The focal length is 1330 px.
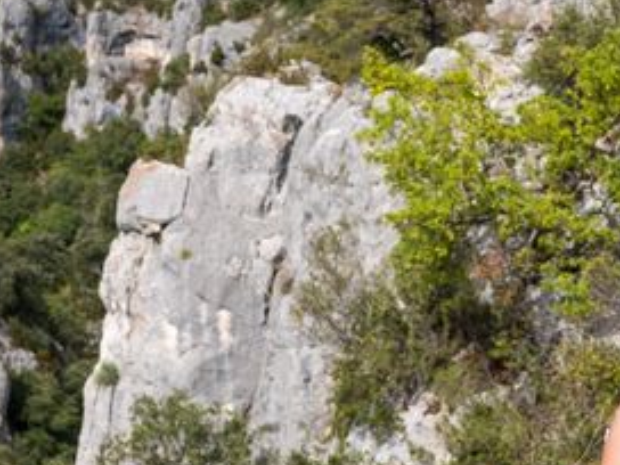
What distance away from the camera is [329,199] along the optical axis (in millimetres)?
18103

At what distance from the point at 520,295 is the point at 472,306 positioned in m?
0.56

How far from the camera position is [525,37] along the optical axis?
17117 mm

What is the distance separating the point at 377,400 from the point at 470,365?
143cm

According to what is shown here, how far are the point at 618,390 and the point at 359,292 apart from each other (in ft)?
18.5

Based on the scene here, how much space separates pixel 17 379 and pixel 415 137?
36.1 meters

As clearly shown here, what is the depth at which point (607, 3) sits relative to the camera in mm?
16498

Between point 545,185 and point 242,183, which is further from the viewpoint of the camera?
point 242,183

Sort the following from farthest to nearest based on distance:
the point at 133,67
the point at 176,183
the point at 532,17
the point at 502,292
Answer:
1. the point at 133,67
2. the point at 176,183
3. the point at 532,17
4. the point at 502,292

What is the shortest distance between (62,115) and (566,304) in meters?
60.0

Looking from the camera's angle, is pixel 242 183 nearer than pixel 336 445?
No

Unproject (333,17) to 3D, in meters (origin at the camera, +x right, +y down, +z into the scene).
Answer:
(0.38, -3.41, 21.19)

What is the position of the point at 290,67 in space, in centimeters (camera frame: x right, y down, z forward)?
(-30, -259, 2096)

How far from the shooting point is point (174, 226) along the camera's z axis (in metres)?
21.2

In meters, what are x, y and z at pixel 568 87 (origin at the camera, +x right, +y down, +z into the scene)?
(3.04, -1.70, 15.60)

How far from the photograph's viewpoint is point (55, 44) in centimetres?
7221

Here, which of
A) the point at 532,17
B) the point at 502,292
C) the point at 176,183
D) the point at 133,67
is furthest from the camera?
the point at 133,67

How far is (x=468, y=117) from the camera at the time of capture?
1457cm

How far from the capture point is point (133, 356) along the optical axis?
21591 mm

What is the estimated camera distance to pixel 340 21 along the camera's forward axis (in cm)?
2117

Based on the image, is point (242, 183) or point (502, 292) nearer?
point (502, 292)

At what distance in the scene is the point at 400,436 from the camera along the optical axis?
15.2 m

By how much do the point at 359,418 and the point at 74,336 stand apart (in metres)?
39.7
